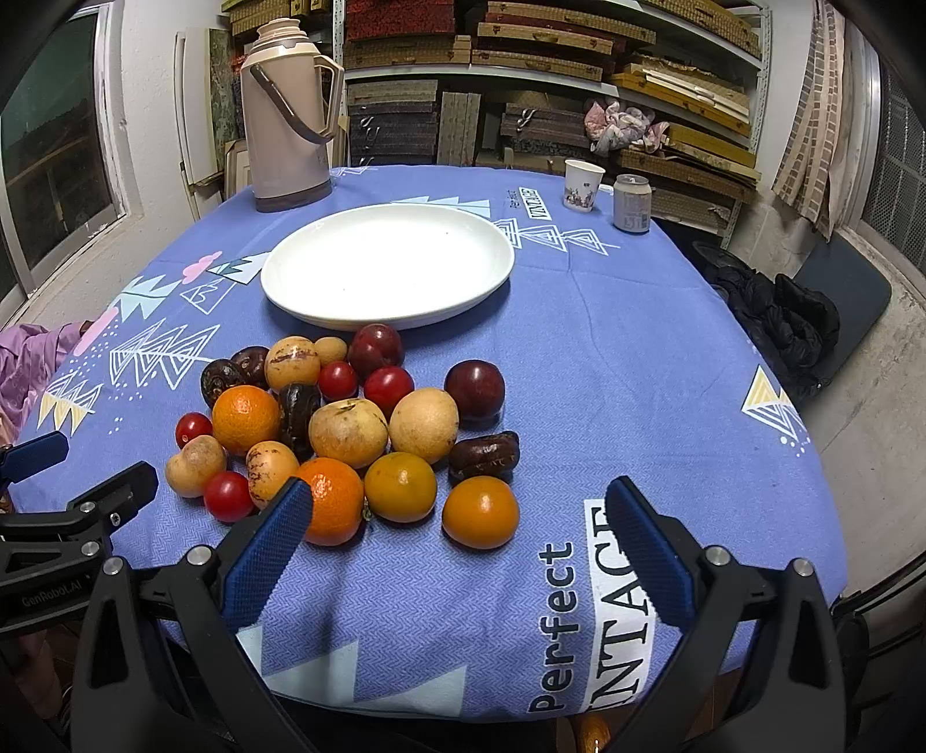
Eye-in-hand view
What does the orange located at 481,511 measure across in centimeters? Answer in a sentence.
Measured across, the orange located at 481,511 comes to 4 cm.
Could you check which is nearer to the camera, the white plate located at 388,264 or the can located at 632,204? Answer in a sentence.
Of the white plate located at 388,264 and the can located at 632,204, the camera is closer to the white plate.
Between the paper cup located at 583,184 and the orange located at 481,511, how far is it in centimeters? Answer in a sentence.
Taking depth into account, the orange located at 481,511 and the paper cup located at 583,184 are 58 cm apart.
